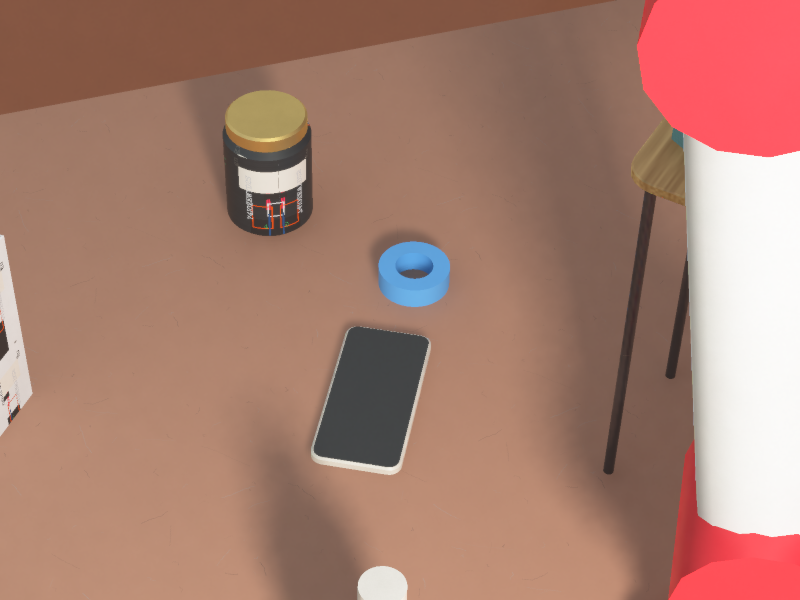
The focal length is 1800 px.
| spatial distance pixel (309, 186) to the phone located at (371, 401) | 0.23 m |
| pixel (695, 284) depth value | 0.95 m |
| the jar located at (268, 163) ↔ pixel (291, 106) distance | 0.06 m |
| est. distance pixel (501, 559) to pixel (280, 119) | 0.43 m |
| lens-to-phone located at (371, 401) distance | 1.41 m |
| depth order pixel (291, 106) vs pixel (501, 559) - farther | pixel (291, 106) |
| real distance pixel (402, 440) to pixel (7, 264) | 0.33 m |
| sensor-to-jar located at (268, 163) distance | 1.50 m |
